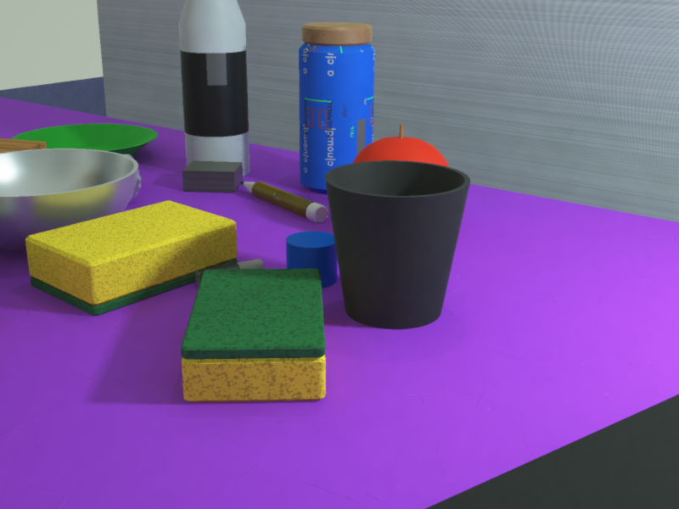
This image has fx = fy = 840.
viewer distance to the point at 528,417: 15.3 in
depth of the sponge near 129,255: 19.6 in
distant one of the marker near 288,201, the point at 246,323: the marker near 288,201
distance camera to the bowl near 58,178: 26.3 in
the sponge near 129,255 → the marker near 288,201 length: 8.1 in
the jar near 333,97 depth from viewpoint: 27.7 in
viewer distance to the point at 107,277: 19.3 in
